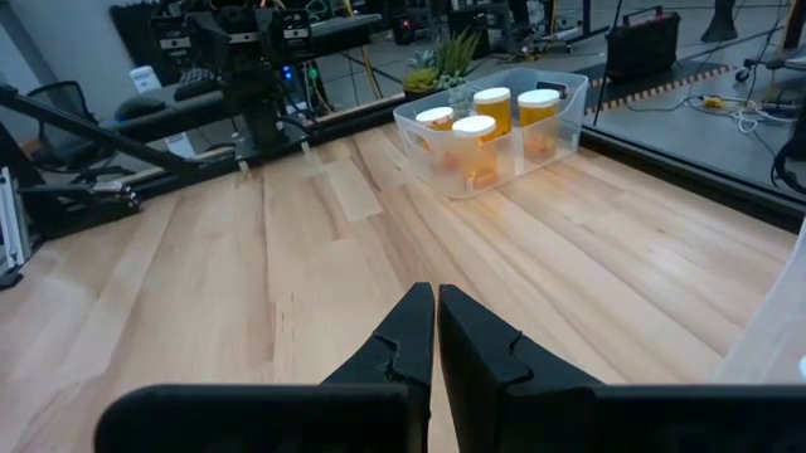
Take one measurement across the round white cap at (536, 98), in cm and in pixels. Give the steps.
Real size ≈ 4.4 cm
Endpoints: (518, 98), (558, 98)
Size in pixels = 558 − 518 = 40 px
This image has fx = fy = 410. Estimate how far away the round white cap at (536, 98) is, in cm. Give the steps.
Distance from the camera = focal length × real size ÷ size in pixels = 410 × 4.4 ÷ 40 = 45.1 cm
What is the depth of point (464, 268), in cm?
34.5
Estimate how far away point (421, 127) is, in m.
0.431
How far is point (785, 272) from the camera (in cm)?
26.0
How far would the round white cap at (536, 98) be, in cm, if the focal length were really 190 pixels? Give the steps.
Distance from the camera = focal length × real size ÷ size in pixels = 190 × 4.4 ÷ 40 = 20.9 cm
